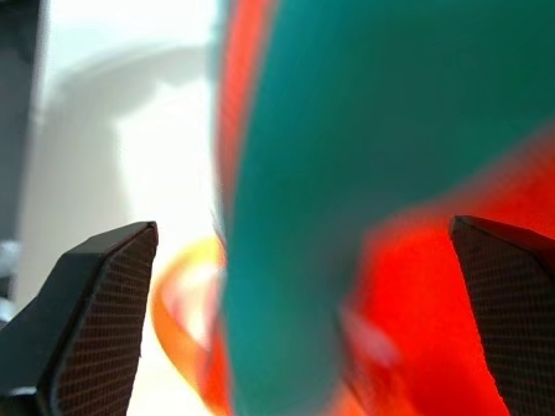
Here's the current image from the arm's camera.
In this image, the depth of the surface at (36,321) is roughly 7cm.
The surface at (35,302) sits 7cm from the camera.
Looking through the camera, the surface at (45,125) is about 35cm away.
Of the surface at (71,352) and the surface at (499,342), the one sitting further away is the surface at (499,342).
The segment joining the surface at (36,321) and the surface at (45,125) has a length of 32cm.
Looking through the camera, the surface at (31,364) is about 6cm away.
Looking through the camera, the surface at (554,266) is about 7cm away.
